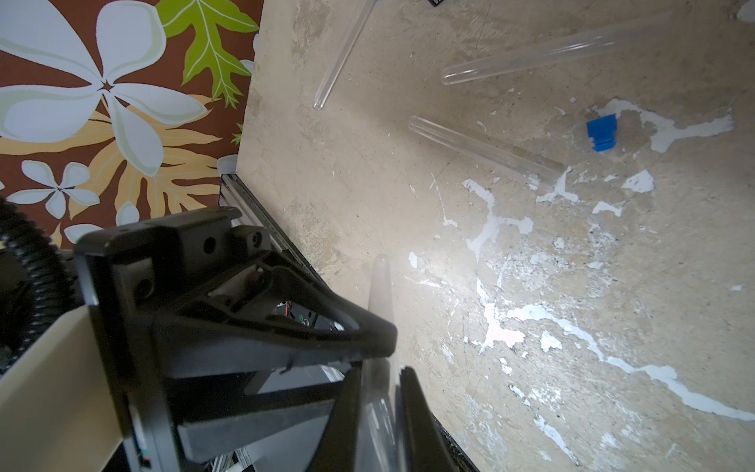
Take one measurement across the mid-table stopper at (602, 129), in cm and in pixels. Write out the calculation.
Physical span ≈ 2.1 cm
Endpoints: (600, 118), (608, 150)
Apparent span = sqrt((608 - 600)^2 + (150 - 118)^2) = 33 px
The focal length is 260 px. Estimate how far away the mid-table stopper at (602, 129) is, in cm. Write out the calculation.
Depth = focal length * physical span / apparent span = 260 * 2.1 / 33 = 16.5 cm
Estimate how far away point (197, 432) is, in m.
0.095
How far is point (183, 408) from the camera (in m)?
0.097
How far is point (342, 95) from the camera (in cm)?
34.7
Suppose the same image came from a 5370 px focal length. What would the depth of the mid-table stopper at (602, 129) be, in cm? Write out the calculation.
Depth = focal length * physical span / apparent span = 5370 * 2.1 / 33 = 341.7 cm
